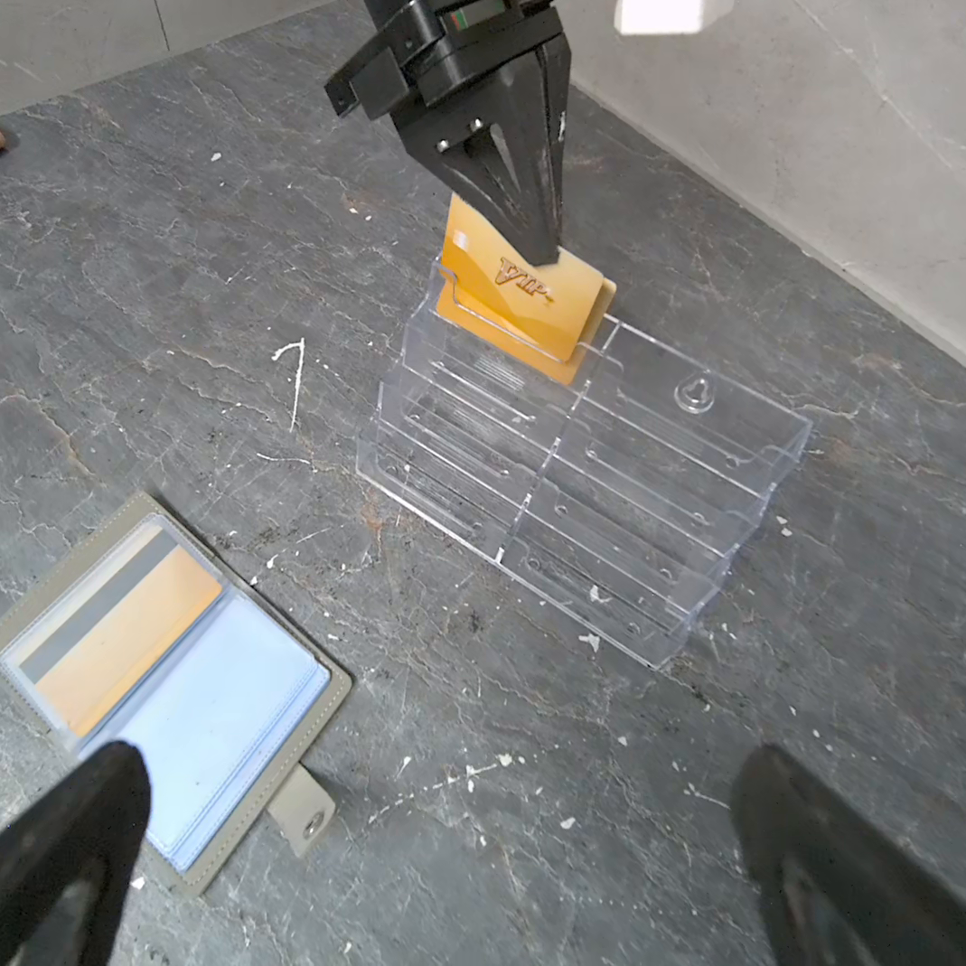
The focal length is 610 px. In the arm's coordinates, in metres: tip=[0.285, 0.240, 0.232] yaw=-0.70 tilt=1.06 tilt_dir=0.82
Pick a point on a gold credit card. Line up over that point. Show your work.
Gold credit card: pixel (128, 633)
Spot straight below the gripper: (411, 834)
Error right in the picture ≈ -0.144 m
Error up in the picture ≈ 0.078 m
Picture right, in the arm's axes = (cos(yaw), sin(yaw)) = (cos(-0.70), sin(-0.70)) = (0.765, -0.644)
Picture up, in the arm's axes = (-sin(yaw), cos(yaw)) = (0.644, 0.765)
Move = error right × picture right + error up × picture up = -0.144 × (0.765, -0.644) + 0.078 × (0.644, 0.765) = (-0.060, 0.152) m
Target = tip + move = (0.285, 0.240) + (-0.060, 0.152) = (0.225, 0.392) m
Length of the move = √((-0.060)² + 0.152²) = 0.163 m
Lined up before the move (within 0.02 m)? 0.163 ≥ 0.02, so no
